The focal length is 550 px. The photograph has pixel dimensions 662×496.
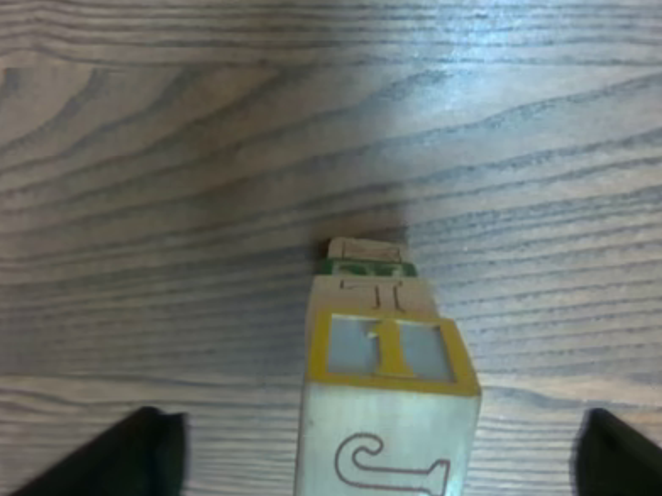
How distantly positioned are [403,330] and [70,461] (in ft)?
0.20

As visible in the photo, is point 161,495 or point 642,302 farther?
point 642,302

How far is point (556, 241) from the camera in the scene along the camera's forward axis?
8.04 inches

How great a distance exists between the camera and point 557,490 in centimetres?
23.9

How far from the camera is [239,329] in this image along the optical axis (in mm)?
222

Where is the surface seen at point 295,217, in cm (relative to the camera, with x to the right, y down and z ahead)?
(-1.3, -1.1, 20.6)

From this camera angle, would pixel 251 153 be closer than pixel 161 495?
No

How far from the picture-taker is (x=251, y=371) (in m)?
0.23

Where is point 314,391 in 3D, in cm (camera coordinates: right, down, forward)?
(-0.3, 2.4, 9.2)

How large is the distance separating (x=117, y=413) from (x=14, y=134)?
11.8 centimetres

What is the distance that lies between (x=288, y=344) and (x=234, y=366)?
25 millimetres

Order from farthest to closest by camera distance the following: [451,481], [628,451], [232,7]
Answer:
[232,7]
[451,481]
[628,451]

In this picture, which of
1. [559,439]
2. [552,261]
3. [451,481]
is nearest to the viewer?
[451,481]

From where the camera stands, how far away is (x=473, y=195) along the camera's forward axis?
20.0 centimetres

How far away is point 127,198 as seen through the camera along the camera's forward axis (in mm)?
207

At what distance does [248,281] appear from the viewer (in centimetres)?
21.5

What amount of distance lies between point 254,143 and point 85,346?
0.359ft

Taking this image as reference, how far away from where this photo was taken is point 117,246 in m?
0.21

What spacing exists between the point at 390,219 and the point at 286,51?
6.9 centimetres

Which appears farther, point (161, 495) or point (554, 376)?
point (554, 376)

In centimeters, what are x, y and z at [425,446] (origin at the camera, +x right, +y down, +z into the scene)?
(1.6, 3.4, 9.4)

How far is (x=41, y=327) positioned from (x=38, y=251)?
32mm

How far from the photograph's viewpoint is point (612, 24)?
0.18 meters
